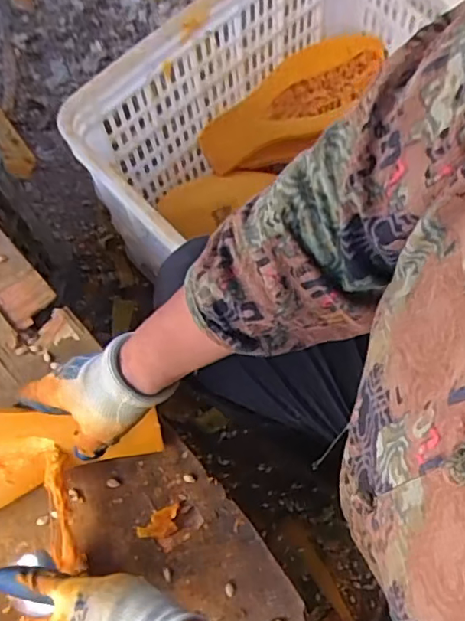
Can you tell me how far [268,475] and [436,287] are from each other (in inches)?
23.36

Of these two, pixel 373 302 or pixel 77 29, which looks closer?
pixel 373 302

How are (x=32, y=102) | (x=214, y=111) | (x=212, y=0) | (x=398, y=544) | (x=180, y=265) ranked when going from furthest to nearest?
(x=32, y=102), (x=214, y=111), (x=212, y=0), (x=180, y=265), (x=398, y=544)

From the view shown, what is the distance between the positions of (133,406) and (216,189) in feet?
1.810

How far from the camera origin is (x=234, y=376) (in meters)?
0.501

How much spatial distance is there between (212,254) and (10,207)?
459mm

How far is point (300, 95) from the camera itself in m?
0.967

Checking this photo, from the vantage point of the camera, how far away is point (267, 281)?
374 millimetres

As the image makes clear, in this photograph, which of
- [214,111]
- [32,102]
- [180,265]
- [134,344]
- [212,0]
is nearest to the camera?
[134,344]

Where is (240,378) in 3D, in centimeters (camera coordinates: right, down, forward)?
(0.8, 6.6, 50.0)

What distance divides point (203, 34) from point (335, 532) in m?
0.714

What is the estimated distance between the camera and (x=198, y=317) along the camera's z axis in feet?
1.325

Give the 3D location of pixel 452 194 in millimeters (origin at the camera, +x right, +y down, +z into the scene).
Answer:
(102, -51, 263)

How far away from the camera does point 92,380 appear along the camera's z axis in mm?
444

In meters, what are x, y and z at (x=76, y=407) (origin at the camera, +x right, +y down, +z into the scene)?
(-0.126, 0.082, 0.448)

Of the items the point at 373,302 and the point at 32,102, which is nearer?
the point at 373,302

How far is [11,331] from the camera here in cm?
59.8

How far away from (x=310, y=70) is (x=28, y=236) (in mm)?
508

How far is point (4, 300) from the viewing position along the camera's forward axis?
61.4 centimetres

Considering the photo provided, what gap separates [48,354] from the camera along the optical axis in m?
0.586

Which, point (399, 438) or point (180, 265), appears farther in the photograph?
point (180, 265)

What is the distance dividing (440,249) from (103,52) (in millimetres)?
1043

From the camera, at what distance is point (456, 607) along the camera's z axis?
8.01 inches
